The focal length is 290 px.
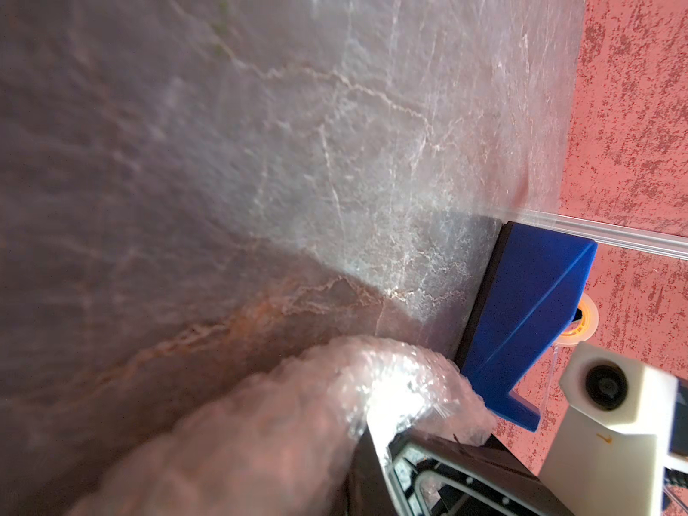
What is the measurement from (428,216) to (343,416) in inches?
3.43

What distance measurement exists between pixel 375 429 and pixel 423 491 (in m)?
0.06

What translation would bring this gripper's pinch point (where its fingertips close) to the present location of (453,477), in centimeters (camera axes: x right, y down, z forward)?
(4.5, 3.6, 2.5)

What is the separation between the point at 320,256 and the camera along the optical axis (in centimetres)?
8.2

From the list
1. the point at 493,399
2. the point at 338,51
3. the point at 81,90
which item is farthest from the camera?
the point at 493,399

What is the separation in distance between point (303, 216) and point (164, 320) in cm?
3.6

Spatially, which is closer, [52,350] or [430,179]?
[52,350]

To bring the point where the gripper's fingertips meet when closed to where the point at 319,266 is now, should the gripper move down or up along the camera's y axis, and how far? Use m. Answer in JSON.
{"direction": "up", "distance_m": 0.047}

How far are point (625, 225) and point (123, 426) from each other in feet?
2.85

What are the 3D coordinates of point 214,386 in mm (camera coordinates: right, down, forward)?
(-29, 27, 66)

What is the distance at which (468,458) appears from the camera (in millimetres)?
125

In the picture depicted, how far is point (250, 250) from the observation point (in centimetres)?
6.4

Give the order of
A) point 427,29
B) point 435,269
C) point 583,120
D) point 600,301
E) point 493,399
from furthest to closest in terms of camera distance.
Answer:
point 600,301 → point 583,120 → point 493,399 → point 435,269 → point 427,29

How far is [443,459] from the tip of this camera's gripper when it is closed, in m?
0.05

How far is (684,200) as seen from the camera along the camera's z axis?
48.6 cm

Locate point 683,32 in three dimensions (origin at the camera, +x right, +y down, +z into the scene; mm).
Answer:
(346, -215, 287)

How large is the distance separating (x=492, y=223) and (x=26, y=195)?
0.808 feet

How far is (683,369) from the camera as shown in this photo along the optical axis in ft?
1.78

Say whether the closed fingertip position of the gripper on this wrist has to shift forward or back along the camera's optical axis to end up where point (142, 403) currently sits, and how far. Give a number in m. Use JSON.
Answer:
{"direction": "back", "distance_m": 0.041}

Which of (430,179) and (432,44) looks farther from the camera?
(430,179)

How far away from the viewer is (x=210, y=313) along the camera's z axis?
60 mm

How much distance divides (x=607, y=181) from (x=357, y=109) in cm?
65.6

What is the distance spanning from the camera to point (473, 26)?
116 millimetres

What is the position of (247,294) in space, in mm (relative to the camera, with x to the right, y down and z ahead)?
(-22, 8, 66)

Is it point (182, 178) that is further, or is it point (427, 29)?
point (427, 29)

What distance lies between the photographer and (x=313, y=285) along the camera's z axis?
0.08 m

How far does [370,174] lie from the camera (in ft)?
0.29
